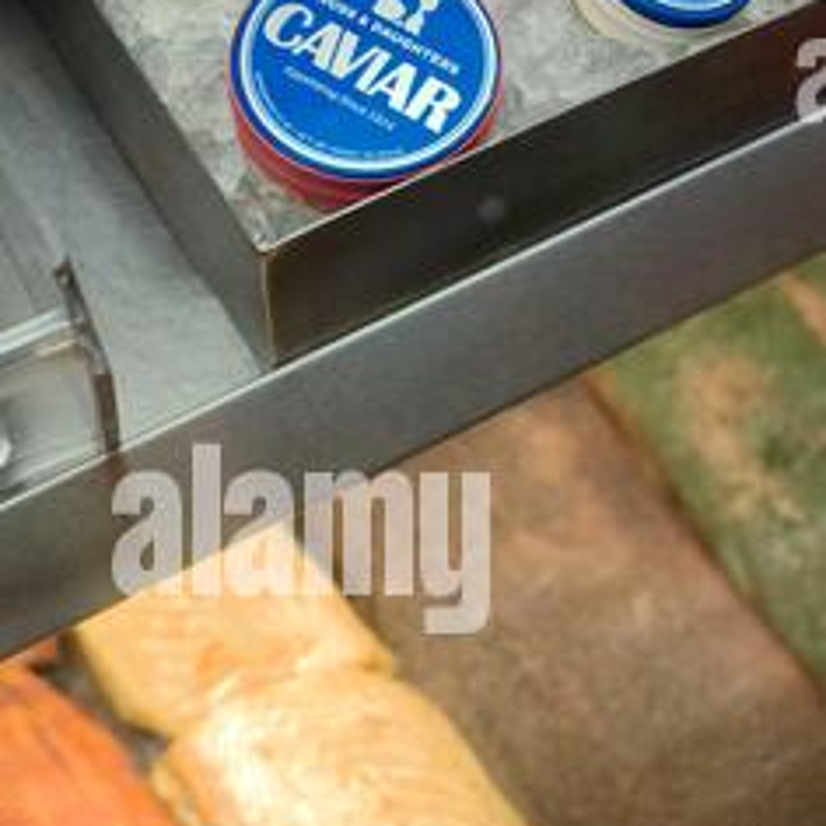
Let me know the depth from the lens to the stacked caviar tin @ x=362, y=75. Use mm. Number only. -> 781
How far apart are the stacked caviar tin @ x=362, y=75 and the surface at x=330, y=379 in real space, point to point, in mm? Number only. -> 96
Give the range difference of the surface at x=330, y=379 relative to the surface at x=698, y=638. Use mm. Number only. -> -414
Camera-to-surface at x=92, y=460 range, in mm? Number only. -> 752
